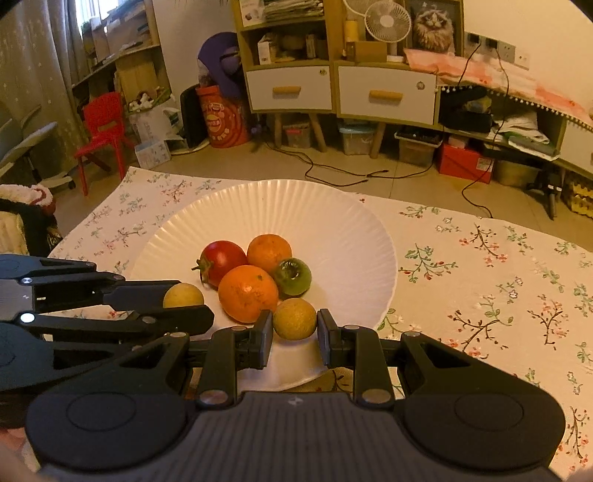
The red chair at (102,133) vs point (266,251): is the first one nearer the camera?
Nope
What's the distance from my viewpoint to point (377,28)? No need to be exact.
0.77 m
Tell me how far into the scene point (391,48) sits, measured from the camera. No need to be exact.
0.82 m
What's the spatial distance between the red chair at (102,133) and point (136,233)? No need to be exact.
1.48 m
